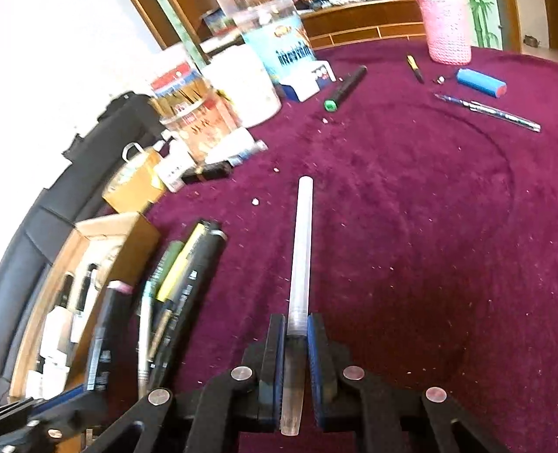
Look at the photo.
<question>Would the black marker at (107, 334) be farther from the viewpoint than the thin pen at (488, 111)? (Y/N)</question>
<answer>N</answer>
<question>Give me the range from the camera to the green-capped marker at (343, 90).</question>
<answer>approximately 0.324 m</answer>
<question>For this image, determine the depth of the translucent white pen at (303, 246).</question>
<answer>approximately 0.140 m</answer>
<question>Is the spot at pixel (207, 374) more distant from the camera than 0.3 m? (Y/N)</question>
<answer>N</answer>
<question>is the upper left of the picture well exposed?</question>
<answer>no, it's blown out to nearly pure white.</answer>
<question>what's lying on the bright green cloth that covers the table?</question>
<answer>the cloth is actually dark maroon, and it has pens, markers and a few containers on it.</answer>
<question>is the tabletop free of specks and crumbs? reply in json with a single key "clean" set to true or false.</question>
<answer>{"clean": false}</answer>
